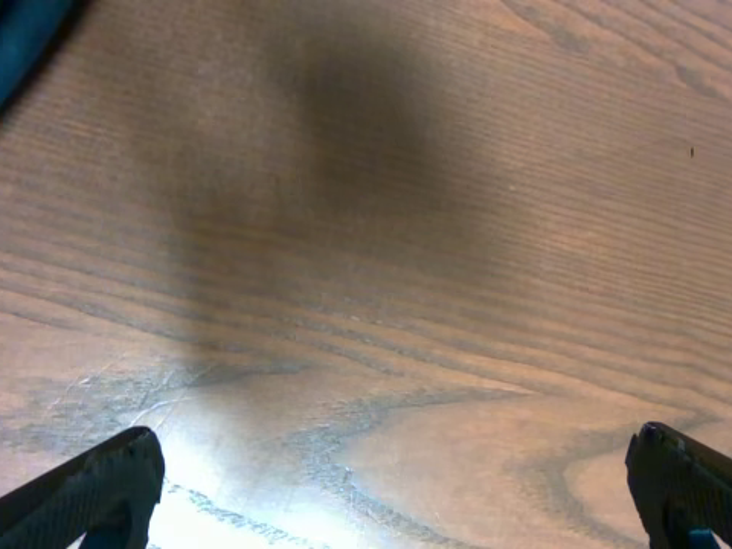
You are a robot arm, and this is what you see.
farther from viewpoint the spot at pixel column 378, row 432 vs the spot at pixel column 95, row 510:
The spot at pixel column 378, row 432.
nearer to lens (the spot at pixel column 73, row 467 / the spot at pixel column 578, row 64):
The spot at pixel column 73, row 467.
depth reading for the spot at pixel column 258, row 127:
21.8 cm.
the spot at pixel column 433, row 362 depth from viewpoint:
22.4 cm.
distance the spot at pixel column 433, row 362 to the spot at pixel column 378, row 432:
3.9 cm.
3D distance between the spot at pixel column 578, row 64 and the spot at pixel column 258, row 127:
16.9 cm.
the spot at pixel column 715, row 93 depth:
27.1 cm.
